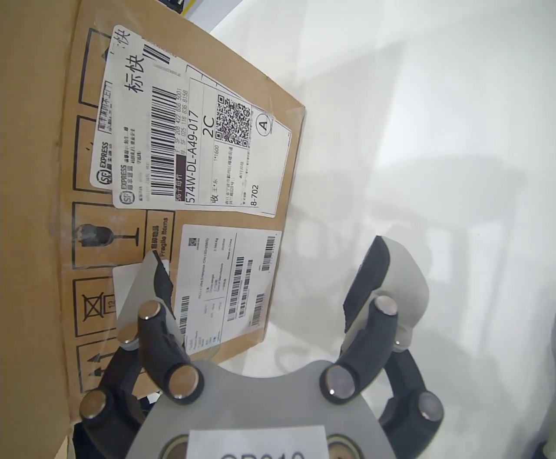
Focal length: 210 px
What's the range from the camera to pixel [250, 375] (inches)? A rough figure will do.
9 inches
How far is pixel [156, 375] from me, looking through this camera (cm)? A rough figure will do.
6 centimeters
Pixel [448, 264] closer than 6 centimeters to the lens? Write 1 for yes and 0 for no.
0
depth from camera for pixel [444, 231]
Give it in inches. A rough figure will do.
5 inches
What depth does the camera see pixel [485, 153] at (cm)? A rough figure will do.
10 centimeters
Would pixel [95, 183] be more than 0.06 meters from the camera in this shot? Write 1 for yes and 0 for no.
1
